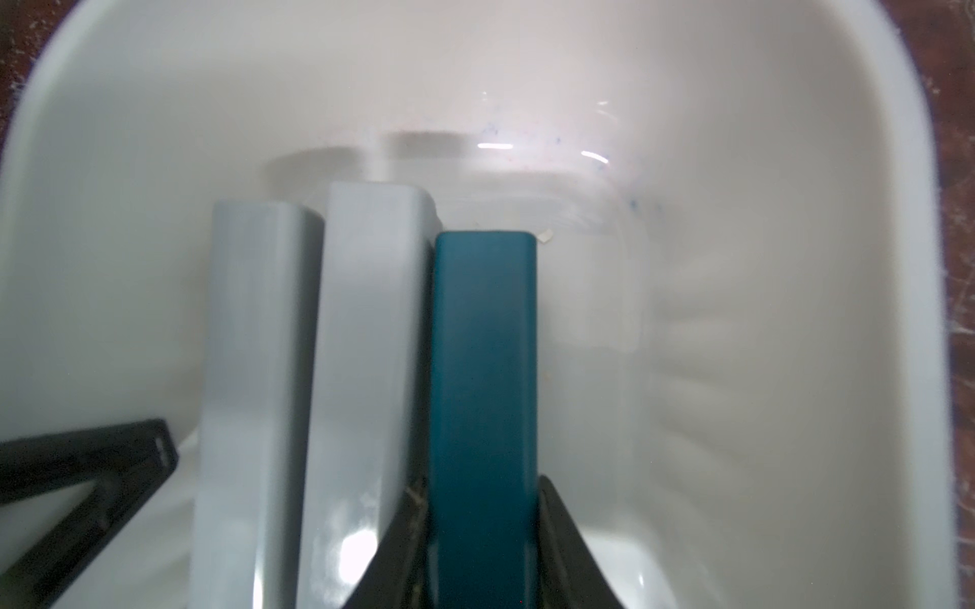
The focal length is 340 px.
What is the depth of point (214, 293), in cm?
9.3
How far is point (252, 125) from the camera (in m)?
0.104
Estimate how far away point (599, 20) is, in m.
0.077
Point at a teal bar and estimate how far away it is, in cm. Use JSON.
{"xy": [485, 353], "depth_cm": 8.5}
